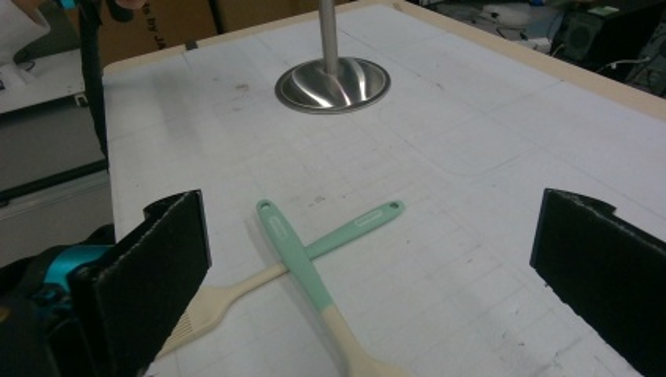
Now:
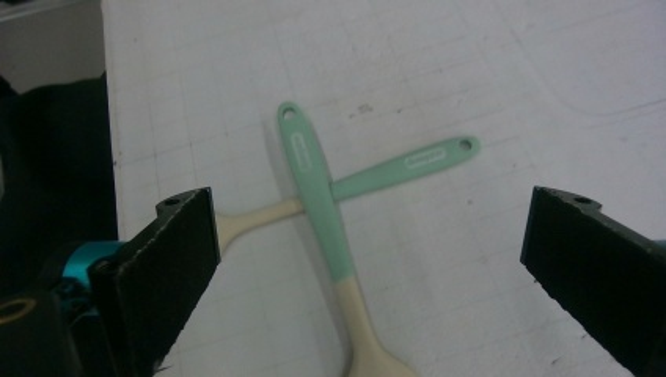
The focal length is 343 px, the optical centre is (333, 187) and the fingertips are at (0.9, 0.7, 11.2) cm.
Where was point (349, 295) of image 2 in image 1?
[333, 319]
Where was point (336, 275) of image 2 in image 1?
[320, 306]
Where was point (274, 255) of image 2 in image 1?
[266, 309]
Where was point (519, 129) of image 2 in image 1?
[427, 192]
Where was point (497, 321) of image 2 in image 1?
[452, 316]
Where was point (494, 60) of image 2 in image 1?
[399, 157]
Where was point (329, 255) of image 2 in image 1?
[312, 294]
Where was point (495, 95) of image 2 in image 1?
[405, 176]
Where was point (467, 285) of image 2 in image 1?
[423, 296]
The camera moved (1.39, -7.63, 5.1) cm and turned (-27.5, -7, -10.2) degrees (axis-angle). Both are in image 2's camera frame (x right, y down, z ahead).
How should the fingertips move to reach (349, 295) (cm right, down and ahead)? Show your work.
Same point in image 1: (333, 319)
Lens distortion: small
With the camera's turn undone = (333, 319) rotated by (27.5, 7, 10.2) degrees = (367, 151)
Parallax in y = 151 - 295 = -144 px
Pixels from centre = 151 - 187 = -36 px
Depth = (focal length · move down - pixels from centre · move ahead) / parallax = (343 · (-7.63) - (-36) · 5.1) / (-144) = (-2617.09 - (-183.6)) / (-144) = -2433.49 / (-144) = 16.9 cm
Right of the camera = (x - centre x) · depth / focal length = (349 - 333) · 16.9 / 343 = 0.8 cm
Down from the camera = (y - centre y) · depth / focal length = (295 - 187) · 16.9 / 343 = 5.3 cm
Offset = (right, down, depth) - fingertips = (0.8, 5.3, 16.9) - (0.9, 0.7, 11.2) = (-0.1, 4.6, 5.7) cm
Would closing now pinch that exact spot? no
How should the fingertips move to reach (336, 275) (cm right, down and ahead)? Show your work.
Same point in image 1: (320, 306)
Lens distortion: small
With the camera's turn undone = (320, 306) rotated by (27.5, 7, 10.2) degrees = (357, 137)
Parallax in y = 137 - 275 = -138 px
Pixels from centre = 137 - 187 = -50 px
Depth = (focal length · move down - pixels from centre · move ahead) / parallax = (343 · (-7.63) - (-50) · 5.1) / (-138) = (-2617.09 - (-255)) / (-138) = -2362.09 / (-138) = 17.1 cm
Right of the camera = (x - centre x) · depth / focal length = (336 - 333) · 17.1 / 343 = 0.1 cm
Down from the camera = (y - centre y) · depth / focal length = (275 - 187) · 17.1 / 343 = 4.4 cm
Offset = (right, down, depth) - fingertips = (0.1, 4.4, 17.1) - (0.9, 0.7, 11.2) = (-0.8, 3.7, 5.9) cm
Would closing now pinch that exact spot? no
